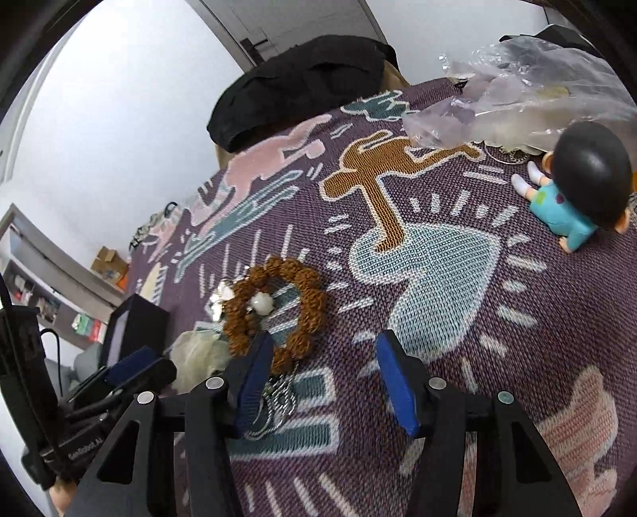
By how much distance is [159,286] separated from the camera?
34.5cm

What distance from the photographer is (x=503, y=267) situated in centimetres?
12.9

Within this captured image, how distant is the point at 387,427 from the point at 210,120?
734 millimetres

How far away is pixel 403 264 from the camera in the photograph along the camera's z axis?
0.167m

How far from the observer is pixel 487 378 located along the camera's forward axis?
0.103 metres

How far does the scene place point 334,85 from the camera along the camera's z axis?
16.29 inches

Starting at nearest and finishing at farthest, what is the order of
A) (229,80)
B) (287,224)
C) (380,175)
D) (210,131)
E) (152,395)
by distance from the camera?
(152,395), (380,175), (287,224), (210,131), (229,80)

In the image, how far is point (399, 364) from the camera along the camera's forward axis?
0.088m

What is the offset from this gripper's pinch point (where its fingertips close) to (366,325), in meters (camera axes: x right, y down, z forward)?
(0.028, -0.002, 0.027)

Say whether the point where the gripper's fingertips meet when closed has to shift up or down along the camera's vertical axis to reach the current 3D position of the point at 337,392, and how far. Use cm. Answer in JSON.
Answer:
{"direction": "down", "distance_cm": 3.7}

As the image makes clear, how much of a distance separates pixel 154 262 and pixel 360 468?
50.0cm

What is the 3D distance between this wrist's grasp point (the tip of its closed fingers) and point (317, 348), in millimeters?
38

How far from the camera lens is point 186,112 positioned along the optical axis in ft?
3.816

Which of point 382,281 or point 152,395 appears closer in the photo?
point 152,395

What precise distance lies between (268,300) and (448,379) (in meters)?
0.144

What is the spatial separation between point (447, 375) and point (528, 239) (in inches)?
4.39

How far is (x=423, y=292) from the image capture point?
5.89 inches

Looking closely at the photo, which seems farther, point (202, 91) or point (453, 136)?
point (202, 91)

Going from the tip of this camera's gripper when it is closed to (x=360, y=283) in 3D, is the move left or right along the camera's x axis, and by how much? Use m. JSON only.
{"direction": "right", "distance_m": 0.027}

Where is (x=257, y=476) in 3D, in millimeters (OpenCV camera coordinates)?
(-46, 144, 125)

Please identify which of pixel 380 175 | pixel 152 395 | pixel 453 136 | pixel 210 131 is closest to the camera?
pixel 152 395

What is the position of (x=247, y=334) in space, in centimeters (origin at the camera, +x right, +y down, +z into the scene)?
(-5.6, 4.6, 17.6)

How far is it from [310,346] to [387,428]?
7.1 cm

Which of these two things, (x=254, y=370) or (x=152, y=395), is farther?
(x=254, y=370)

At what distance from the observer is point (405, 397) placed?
0.073 m

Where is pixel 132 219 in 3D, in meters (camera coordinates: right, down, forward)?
(-1.680, -0.480, 1.651)

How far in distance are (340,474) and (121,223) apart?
2465 millimetres
